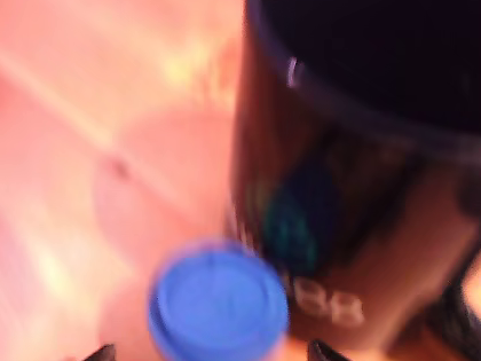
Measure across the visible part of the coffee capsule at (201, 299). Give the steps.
Actual size ≈ 3.6 cm
Edges: (165, 265), (265, 359)
Size in pixels = √((265 - 165)² + (359 - 265)²) = 137 px
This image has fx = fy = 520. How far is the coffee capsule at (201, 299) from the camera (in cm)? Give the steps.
Distance = focal length × actual size / size in pixels = 520 × 3.6 / 137 = 13.7 cm
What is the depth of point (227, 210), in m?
0.209
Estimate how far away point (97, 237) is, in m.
0.204
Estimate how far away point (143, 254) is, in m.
0.199
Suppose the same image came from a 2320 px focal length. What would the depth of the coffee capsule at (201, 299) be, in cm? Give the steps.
Distance = focal length × actual size / size in pixels = 2320 × 3.6 / 137 = 61.0 cm
